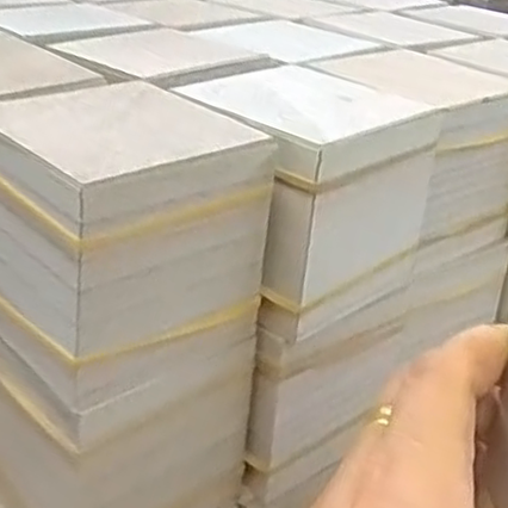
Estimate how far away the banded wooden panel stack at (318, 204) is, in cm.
37.2
